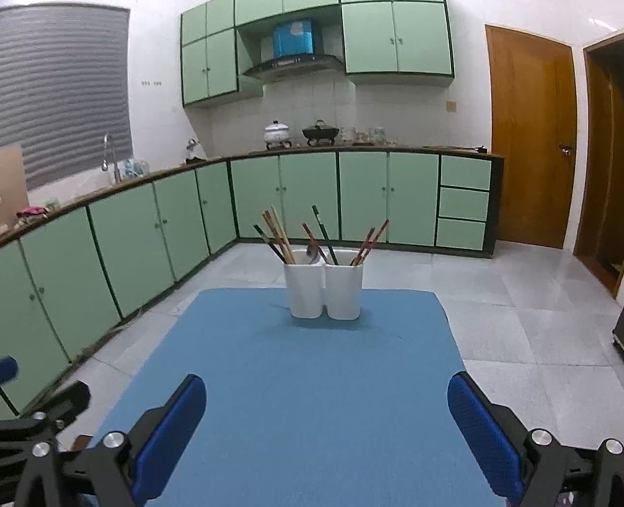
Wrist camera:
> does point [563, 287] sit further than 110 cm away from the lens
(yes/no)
Yes
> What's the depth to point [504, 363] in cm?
103.6
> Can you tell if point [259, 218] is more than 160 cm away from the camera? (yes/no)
Yes
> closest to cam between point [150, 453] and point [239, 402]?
point [150, 453]
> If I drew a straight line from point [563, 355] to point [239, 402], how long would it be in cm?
144.7
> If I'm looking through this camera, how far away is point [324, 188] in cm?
226.9
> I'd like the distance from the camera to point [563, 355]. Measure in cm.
98.8
